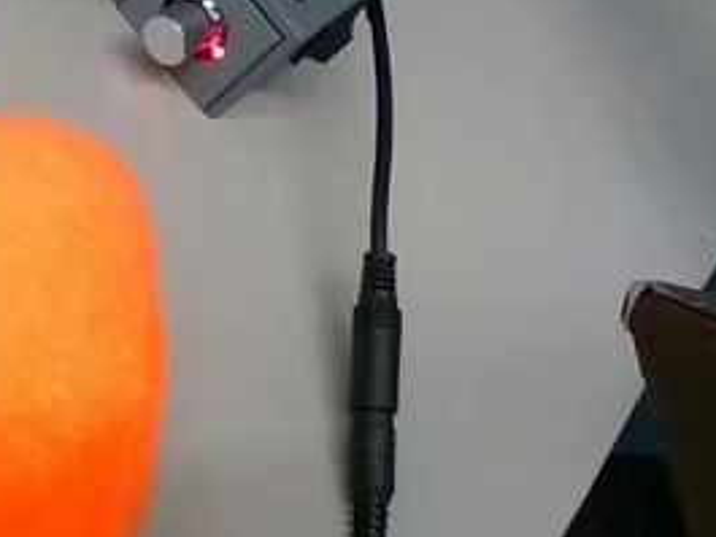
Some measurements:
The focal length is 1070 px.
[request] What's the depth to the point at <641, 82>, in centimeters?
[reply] 40.9 cm
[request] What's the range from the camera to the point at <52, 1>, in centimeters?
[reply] 22.5 cm
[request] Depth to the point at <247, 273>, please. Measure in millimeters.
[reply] 229 mm
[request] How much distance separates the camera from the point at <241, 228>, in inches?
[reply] 9.2 in
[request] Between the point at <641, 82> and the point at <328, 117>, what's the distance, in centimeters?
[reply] 17.6 cm
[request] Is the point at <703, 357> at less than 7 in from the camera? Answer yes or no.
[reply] Yes
